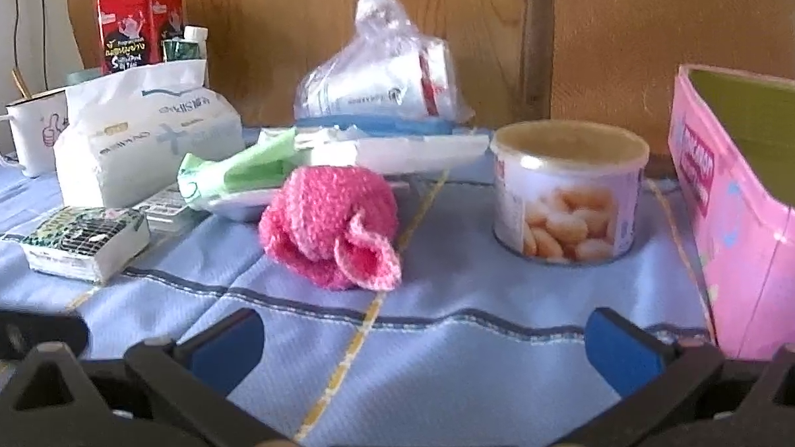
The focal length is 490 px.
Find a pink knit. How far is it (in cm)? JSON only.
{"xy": [330, 222], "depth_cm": 20.1}
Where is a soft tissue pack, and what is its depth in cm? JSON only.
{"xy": [136, 121], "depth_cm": 35.6}
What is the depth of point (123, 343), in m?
0.189
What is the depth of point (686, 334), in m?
0.181
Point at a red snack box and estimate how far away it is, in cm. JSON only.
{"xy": [136, 20], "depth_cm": 48.2}
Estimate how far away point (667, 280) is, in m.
0.218
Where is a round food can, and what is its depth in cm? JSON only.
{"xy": [568, 178], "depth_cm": 22.9}
